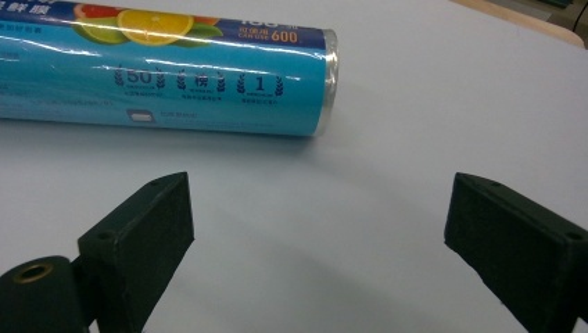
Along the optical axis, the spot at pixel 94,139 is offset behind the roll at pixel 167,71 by two centimetres.
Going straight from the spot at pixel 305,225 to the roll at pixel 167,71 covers ten centimetres.
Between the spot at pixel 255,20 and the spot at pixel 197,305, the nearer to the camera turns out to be the spot at pixel 197,305.
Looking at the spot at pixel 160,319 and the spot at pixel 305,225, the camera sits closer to the spot at pixel 160,319.
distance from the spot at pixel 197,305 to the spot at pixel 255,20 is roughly twenty-three centimetres
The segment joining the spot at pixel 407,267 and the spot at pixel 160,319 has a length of eleven centimetres.
